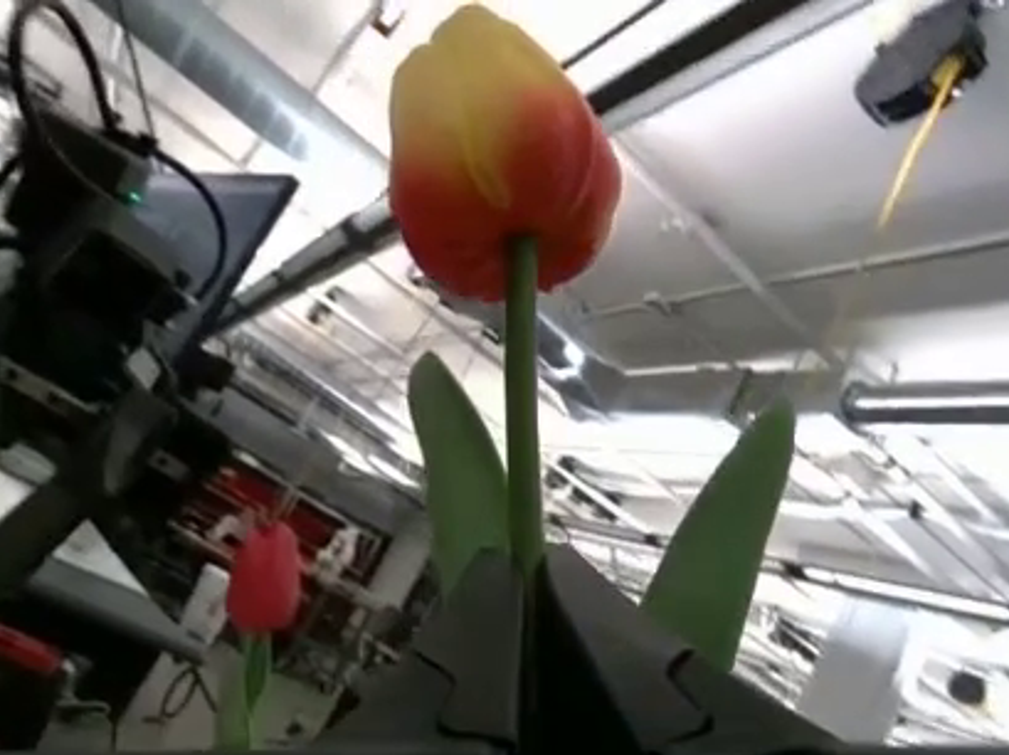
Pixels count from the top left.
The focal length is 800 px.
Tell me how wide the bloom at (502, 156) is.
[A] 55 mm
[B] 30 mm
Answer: B
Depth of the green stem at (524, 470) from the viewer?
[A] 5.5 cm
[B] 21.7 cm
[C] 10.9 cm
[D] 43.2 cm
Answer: C
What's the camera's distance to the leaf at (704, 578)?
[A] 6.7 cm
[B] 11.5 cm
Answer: B
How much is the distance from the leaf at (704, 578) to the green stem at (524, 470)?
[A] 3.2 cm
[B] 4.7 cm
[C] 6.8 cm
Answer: A
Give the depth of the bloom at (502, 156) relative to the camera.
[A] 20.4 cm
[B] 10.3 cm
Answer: B
